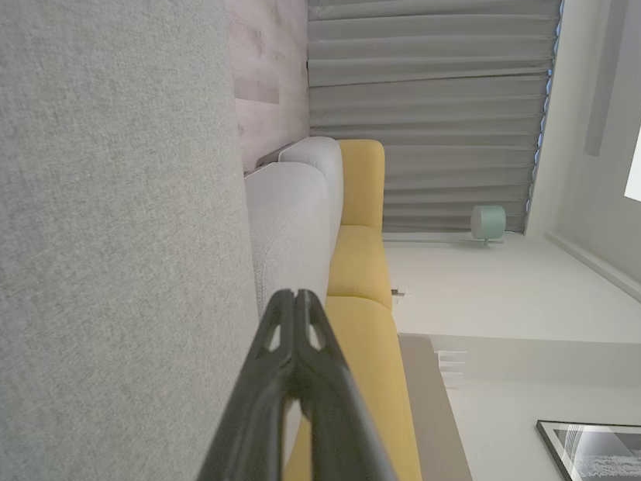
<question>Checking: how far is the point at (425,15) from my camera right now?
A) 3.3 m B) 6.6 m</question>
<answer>A</answer>
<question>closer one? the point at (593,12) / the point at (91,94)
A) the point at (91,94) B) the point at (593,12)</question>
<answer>A</answer>
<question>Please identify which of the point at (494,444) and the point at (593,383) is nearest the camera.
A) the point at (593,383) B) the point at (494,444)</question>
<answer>B</answer>
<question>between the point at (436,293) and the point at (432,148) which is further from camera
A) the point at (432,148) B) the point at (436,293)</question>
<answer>A</answer>
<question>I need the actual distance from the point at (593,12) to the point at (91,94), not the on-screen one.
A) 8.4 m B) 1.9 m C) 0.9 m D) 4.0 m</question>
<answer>D</answer>
